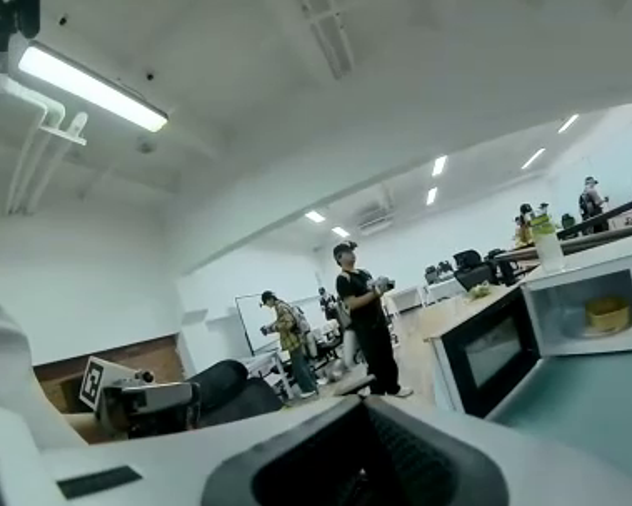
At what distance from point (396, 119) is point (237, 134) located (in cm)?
181.9

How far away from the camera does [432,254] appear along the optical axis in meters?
4.816

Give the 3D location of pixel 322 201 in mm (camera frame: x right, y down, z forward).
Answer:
(60, -520, 2539)

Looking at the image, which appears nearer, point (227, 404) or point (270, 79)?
point (227, 404)

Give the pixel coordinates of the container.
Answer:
[604,314]

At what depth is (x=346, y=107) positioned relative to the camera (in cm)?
242.3

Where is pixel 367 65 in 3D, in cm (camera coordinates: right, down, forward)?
(46.9, -200.4, 234.1)

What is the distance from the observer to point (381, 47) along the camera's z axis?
2.290 metres

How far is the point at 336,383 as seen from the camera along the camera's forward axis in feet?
10.946

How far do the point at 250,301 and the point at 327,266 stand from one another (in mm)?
2015

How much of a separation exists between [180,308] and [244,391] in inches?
91.84

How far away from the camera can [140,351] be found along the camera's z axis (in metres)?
2.445

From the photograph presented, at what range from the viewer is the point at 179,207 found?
3203mm

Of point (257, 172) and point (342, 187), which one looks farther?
point (257, 172)

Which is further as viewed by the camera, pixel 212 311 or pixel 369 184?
pixel 212 311

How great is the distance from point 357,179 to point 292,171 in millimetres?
700

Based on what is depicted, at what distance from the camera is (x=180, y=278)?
3.188 meters

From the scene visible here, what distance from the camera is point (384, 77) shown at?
7.482 feet
